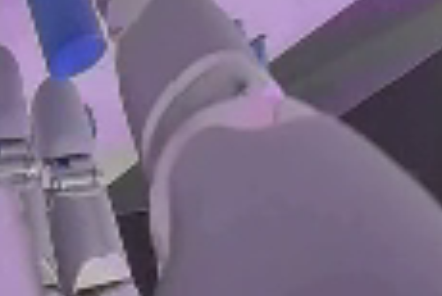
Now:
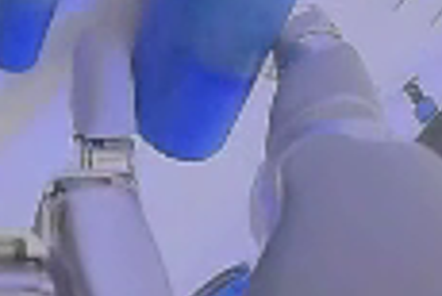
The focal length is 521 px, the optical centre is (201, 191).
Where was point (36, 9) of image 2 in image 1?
moved
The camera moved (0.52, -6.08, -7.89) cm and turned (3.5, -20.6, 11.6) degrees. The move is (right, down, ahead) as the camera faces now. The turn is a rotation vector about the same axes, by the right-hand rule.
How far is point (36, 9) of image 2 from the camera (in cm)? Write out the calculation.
Same point in image 1: it moved, so can't triangulate
Depth ~ 9.6 cm
